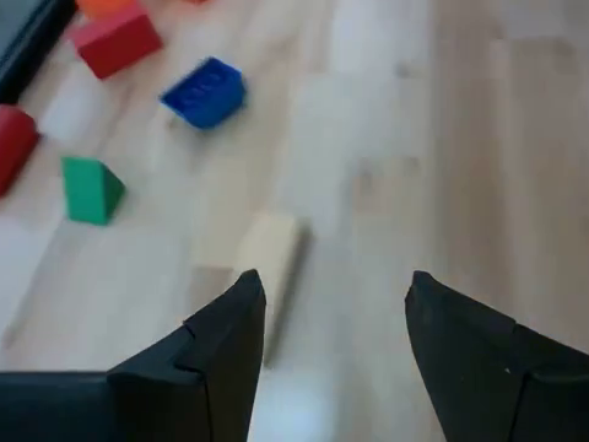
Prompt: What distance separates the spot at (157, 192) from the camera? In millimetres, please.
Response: 249 millimetres

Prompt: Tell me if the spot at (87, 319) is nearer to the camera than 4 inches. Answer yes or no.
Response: no

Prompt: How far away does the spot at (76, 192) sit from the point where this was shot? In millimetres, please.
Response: 239 millimetres

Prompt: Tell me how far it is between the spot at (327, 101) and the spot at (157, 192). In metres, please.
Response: 0.12 metres

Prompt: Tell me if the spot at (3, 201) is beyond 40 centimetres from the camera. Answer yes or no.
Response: no

